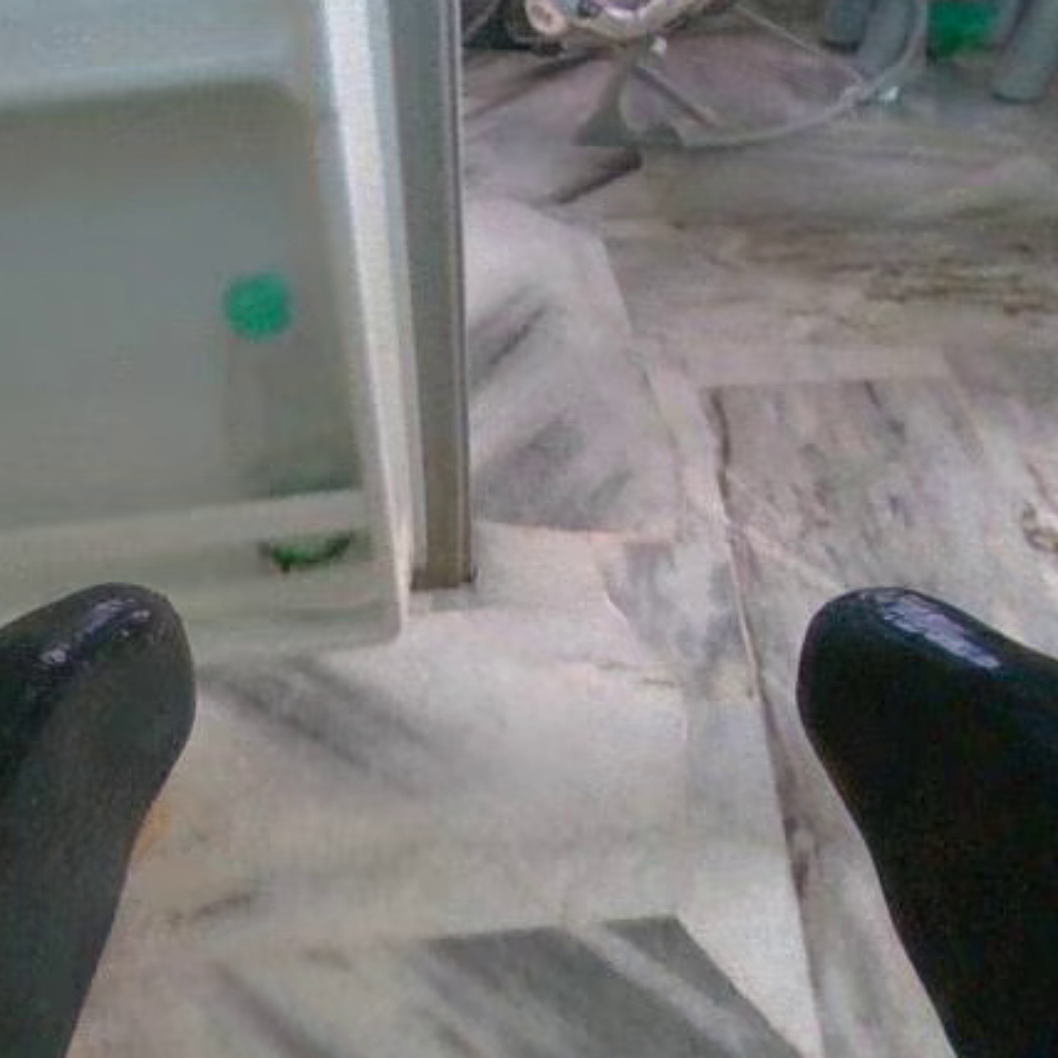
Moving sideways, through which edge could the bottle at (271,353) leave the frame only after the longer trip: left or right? Right
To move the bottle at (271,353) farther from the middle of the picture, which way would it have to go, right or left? Left
